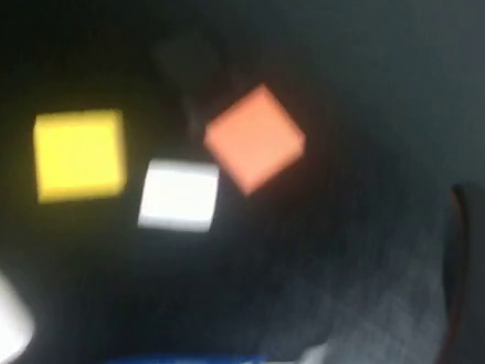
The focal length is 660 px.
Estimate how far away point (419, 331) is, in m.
0.358
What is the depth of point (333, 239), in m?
0.350
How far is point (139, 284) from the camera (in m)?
0.327
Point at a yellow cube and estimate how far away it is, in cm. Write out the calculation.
Position in the image: (80, 153)
Opposite edges: (76, 113), (83, 198)
Span in the image = sqrt((83 - 76)^2 + (198 - 113)^2) = 85 px
Actual span: about 4.1 cm
Distance from the camera = focal length * actual span / span in the image = 660 * 4.1 / 85 = 31.8 cm
